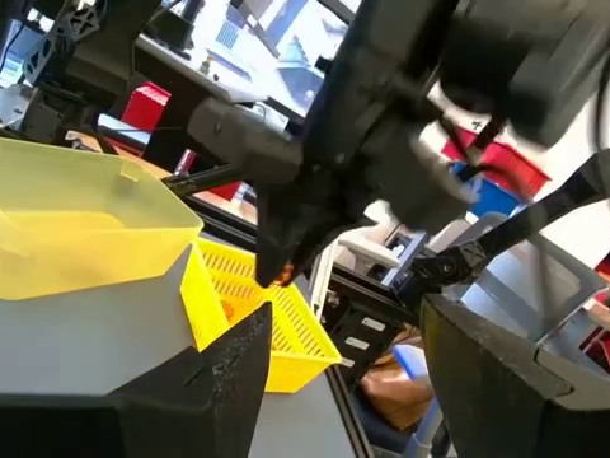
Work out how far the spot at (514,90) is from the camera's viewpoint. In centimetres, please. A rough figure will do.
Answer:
18
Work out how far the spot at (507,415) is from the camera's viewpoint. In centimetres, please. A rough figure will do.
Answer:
7
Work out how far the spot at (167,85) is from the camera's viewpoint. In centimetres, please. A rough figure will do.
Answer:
81
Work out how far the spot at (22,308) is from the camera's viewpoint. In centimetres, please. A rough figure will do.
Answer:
29
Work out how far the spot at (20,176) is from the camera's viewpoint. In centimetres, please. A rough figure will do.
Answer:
36
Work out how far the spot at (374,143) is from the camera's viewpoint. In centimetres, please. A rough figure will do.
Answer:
22
